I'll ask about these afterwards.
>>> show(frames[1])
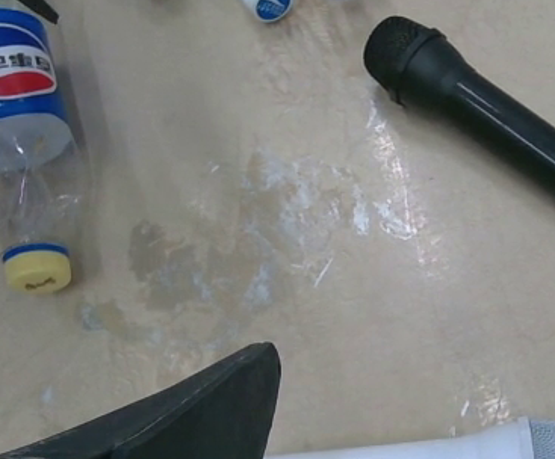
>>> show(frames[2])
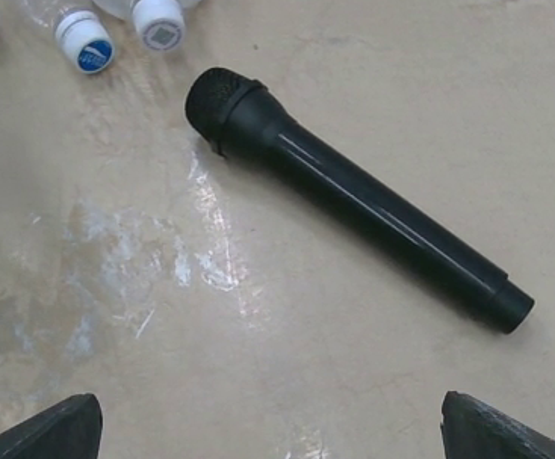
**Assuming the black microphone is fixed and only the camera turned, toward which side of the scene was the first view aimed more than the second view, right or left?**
Left.

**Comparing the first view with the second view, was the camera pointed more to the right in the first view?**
No.

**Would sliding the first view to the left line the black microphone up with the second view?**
Yes.

